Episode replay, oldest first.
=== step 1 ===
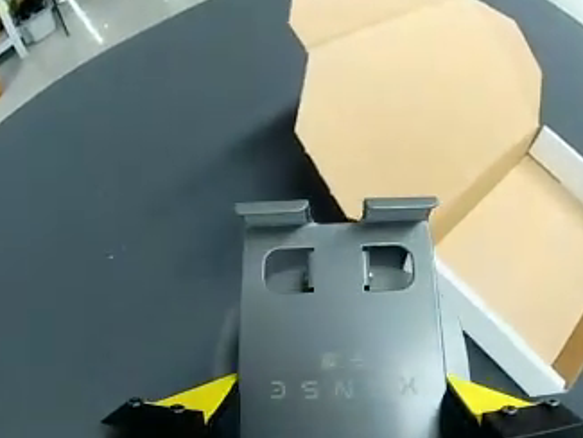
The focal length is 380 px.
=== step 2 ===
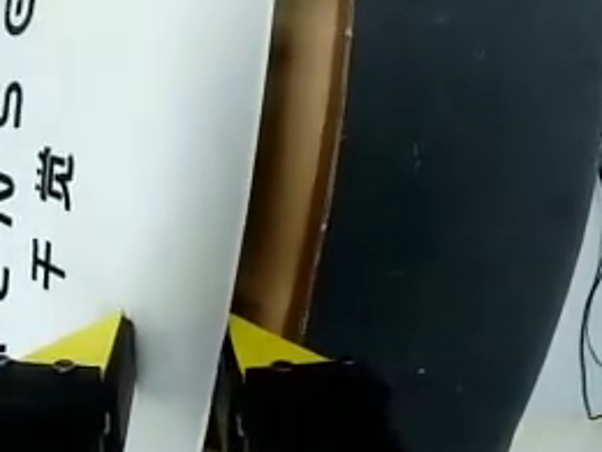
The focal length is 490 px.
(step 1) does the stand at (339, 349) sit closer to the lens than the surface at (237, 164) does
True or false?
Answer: true
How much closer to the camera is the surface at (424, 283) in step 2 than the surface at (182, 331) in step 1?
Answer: 8.1 cm
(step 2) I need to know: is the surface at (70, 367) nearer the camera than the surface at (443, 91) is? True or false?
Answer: true
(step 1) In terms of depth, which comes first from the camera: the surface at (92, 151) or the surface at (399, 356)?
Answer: the surface at (399, 356)
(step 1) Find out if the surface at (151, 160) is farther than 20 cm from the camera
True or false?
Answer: true
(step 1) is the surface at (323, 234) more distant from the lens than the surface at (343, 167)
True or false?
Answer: false
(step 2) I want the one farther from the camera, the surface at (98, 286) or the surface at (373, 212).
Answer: the surface at (373, 212)
